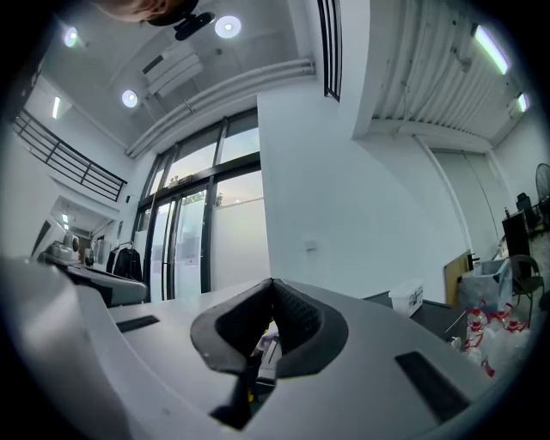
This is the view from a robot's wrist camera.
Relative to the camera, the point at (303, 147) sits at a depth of 4.7 ft.
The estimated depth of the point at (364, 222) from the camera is 3.4 ft.
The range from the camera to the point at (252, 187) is 6.0 ft.
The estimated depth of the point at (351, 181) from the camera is 3.8 ft.
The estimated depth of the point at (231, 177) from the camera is 6.6 ft.
